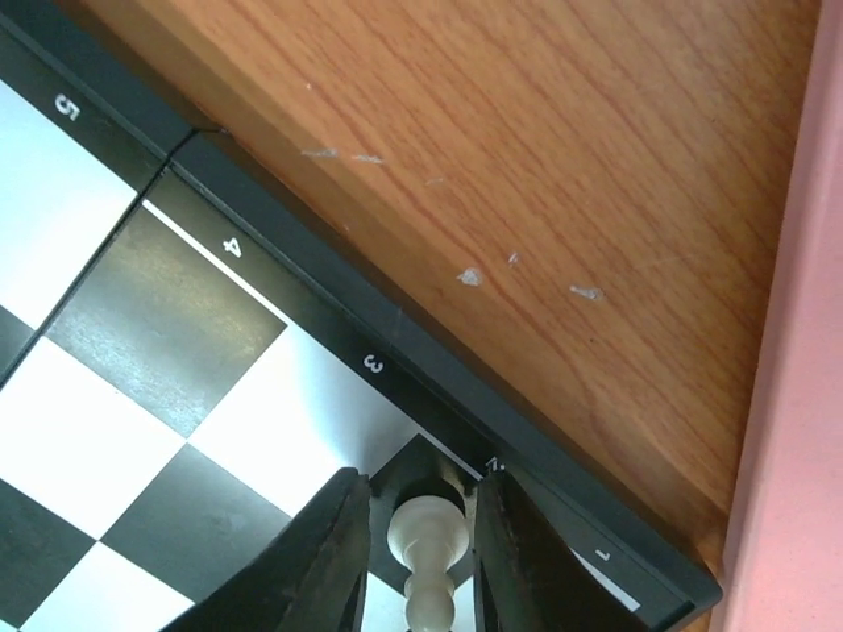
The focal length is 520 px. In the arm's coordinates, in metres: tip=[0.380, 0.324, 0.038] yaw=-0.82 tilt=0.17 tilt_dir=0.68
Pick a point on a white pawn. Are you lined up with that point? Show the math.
White pawn: pixel (428, 529)
Spot straight below the gripper: (427, 490)
Offset right in the picture ≈ 0.000 m
Offset up in the picture ≈ -0.006 m
Picture right, in the arm's axes = (cos(yaw), sin(yaw)) = (cos(-0.82), sin(-0.82)) = (0.682, -0.731)
Picture up, in the arm's axes = (-sin(yaw), cos(yaw)) = (0.731, 0.682)
Move = offset right · picture right + offset up · picture up = 0.000 · (0.682, -0.731) + (-0.006) · (0.731, 0.682) = (-0.004, -0.004) m
Goal = tip + move = (0.380, 0.324) + (-0.004, -0.004) = (0.376, 0.320) m
Length of the move = √((-0.004)² + (-0.004)²) = 0.006 m
Lined up (within 0.02 m)? 0.006 < 0.02, so yes
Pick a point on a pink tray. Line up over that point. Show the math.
Pink tray: pixel (783, 579)
Spot straight below the gripper: (427, 490)
Offset right in the picture ≈ 0.088 m
Offset up in the picture ≈ -0.039 m
Picture right, in the arm's axes = (cos(yaw), sin(yaw)) = (cos(-0.82), sin(-0.82)) = (0.682, -0.731)
Picture up, in the arm's axes = (-sin(yaw), cos(yaw)) = (0.731, 0.682)
Move = offset right · picture right + offset up · picture up = 0.088 · (0.682, -0.731) + (-0.039) · (0.731, 0.682) = (0.032, -0.091) m
Goal = tip + move = (0.380, 0.324) + (0.032, -0.091) = (0.412, 0.233) m
Length of the move = √(0.032² + (-0.091)²) = 0.096 m
Lined up to begin with (within 0.02 m)? 0.096 ≥ 0.02, so no
